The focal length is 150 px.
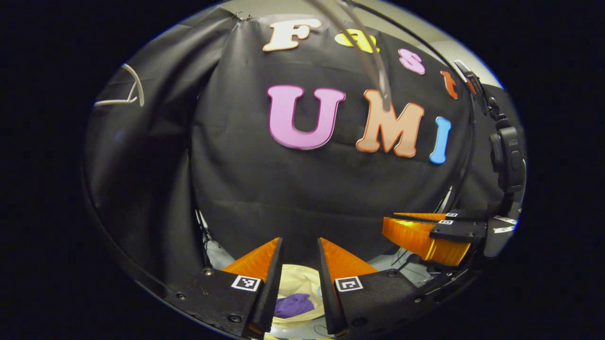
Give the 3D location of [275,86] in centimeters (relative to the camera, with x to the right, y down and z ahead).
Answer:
(-11.0, -39.7, 51.4)

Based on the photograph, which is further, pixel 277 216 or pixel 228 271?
pixel 277 216

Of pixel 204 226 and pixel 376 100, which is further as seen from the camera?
pixel 204 226

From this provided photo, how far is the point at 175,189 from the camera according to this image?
50.1cm

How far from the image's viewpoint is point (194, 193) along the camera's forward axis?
617 mm

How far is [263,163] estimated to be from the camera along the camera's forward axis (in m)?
0.592

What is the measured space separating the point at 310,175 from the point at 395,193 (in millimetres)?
436

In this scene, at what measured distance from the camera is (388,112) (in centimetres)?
49.6

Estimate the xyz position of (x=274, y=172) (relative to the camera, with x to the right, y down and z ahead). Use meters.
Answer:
(-0.114, -0.003, 0.601)

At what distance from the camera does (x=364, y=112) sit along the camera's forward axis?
1.708 ft

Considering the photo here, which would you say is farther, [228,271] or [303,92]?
[303,92]

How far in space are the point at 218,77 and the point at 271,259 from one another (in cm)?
78.6

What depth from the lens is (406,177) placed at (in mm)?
605

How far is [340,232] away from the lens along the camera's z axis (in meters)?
0.683

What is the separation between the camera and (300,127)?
0.565 meters

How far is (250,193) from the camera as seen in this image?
0.623m

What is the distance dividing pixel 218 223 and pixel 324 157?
0.651m

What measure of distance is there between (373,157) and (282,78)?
0.531m

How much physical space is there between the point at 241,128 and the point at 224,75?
0.330 m

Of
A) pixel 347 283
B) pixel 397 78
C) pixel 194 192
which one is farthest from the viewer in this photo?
pixel 194 192

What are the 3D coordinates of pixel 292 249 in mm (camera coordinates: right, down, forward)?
(-54, 457, 703)

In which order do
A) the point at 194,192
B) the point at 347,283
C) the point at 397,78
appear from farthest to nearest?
the point at 194,192, the point at 397,78, the point at 347,283

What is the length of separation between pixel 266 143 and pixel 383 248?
856mm
